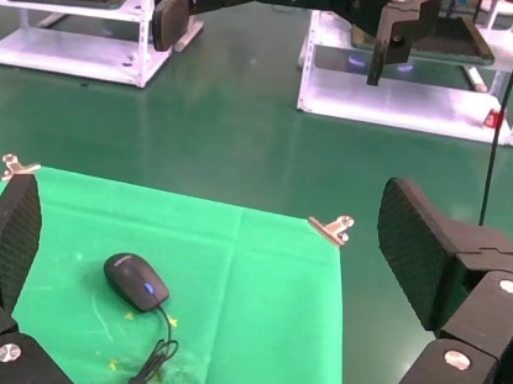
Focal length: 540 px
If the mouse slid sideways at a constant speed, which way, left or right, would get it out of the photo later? Right.
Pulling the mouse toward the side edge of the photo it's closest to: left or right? Left.
